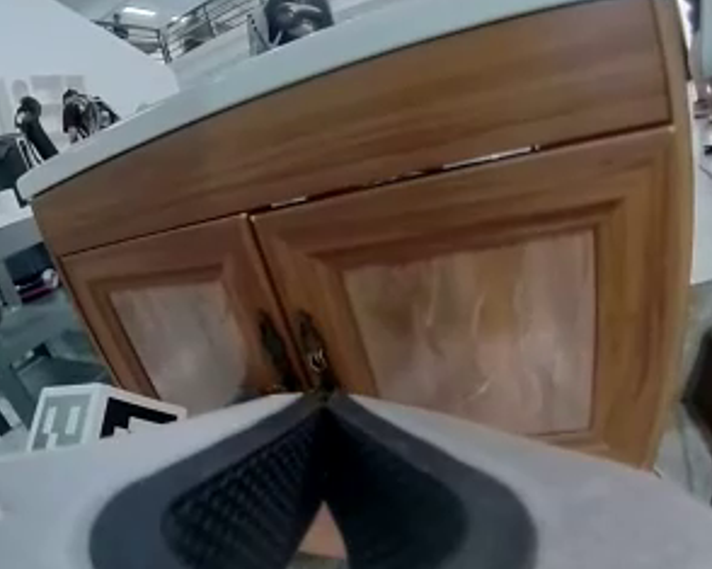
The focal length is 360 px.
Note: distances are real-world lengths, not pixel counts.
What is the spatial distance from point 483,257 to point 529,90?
0.105 meters

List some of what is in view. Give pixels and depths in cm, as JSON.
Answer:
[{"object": "whole cabinet", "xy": [395, 243], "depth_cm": 23.6}]

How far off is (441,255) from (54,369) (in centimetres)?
161.8

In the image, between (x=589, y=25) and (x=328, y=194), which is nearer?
(x=589, y=25)

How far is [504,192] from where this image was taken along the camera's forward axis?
0.201m

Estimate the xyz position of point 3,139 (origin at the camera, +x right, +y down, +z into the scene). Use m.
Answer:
(-2.266, -0.829, 1.620)

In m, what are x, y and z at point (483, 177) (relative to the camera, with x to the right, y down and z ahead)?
(0.075, -0.060, 0.201)

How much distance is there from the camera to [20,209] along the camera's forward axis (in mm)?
874

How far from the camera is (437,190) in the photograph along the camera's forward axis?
211 mm

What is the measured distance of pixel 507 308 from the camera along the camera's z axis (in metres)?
0.244

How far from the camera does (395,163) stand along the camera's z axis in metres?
0.210

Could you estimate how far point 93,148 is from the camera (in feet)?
0.862

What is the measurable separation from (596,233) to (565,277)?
35mm

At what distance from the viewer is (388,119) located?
0.653 ft

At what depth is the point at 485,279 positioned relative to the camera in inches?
9.34

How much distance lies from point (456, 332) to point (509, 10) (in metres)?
0.209

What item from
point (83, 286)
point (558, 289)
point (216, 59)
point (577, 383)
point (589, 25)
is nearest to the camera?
point (589, 25)

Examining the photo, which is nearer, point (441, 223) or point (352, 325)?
point (441, 223)
